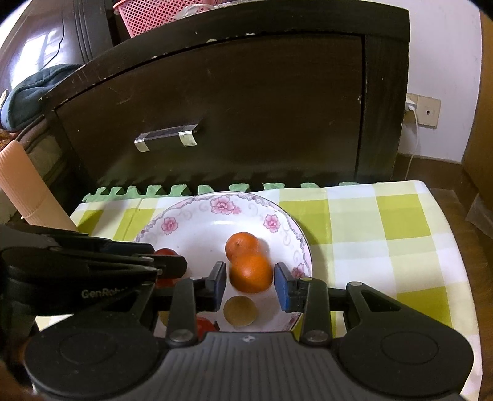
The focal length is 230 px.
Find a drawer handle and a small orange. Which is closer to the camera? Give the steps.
Drawer handle: at (148, 141), depth: about 26.0 cm
Small orange: at (250, 272), depth: about 13.9 cm
Depths: 13.9 < 26.0
Closer: small orange
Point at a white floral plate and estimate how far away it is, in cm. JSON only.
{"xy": [196, 227], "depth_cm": 25.0}
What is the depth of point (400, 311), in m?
0.061
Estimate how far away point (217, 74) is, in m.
0.203
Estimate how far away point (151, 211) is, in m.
0.302
